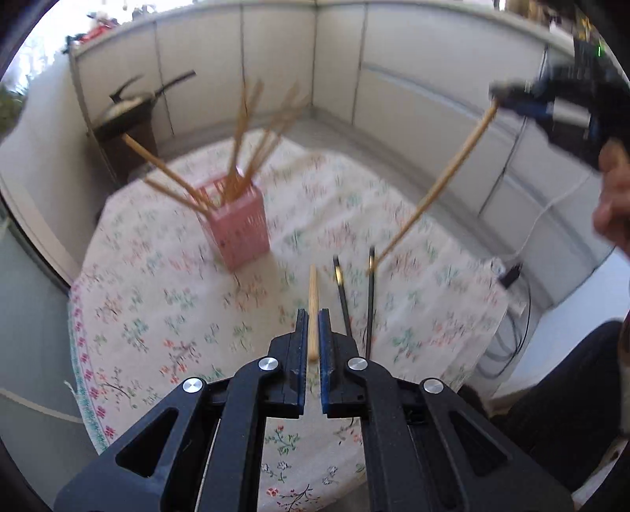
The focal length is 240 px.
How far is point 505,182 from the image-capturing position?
543 millimetres

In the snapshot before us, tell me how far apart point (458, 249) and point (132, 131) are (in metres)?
1.05

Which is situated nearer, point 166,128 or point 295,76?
point 166,128

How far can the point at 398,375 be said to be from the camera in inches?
8.84

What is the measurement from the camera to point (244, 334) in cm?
25.0

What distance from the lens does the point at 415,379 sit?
0.727 feet

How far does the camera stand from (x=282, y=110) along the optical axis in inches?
45.24

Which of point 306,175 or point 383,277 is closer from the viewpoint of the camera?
point 383,277

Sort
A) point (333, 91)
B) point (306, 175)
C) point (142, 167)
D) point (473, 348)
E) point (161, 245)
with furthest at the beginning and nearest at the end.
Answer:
point (333, 91) → point (142, 167) → point (306, 175) → point (161, 245) → point (473, 348)

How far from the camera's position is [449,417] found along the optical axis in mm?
51

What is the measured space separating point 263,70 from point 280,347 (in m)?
1.33

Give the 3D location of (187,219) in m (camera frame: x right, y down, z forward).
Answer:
(-0.208, -0.062, 0.353)

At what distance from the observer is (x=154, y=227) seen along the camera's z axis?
0.34 m

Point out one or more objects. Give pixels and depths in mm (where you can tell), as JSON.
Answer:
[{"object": "floral tablecloth", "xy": [158, 284], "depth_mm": 279}, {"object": "wooden chopstick", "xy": [313, 299]}, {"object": "pink perforated holder", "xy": [240, 232], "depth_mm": 268}]

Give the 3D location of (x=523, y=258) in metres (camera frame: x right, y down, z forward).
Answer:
(0.670, 0.002, 0.568)

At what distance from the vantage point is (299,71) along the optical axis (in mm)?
1045

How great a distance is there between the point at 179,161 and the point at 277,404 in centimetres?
55.4

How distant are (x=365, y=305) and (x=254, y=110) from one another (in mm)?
1257
